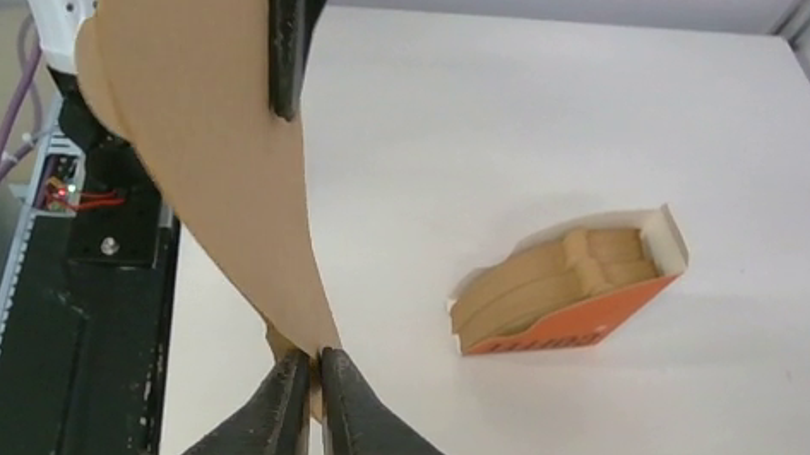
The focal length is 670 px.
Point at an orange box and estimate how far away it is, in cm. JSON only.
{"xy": [595, 257], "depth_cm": 47.3}
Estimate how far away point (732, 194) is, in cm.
67.3
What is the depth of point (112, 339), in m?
0.53
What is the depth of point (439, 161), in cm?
65.6
